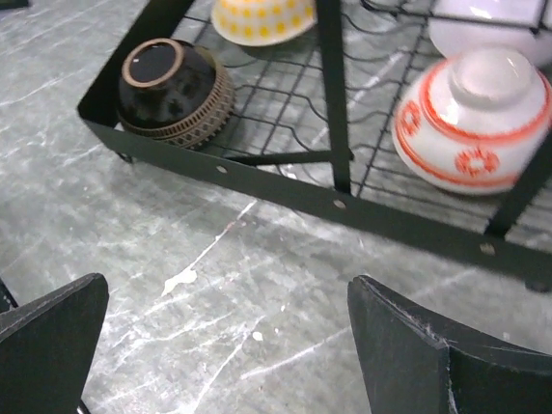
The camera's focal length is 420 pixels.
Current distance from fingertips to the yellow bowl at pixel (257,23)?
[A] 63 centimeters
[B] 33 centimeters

[B]

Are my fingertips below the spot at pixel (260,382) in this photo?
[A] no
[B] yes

[A]

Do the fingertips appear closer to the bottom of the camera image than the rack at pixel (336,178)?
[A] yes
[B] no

[A]

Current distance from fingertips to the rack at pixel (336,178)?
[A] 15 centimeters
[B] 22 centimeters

[A]

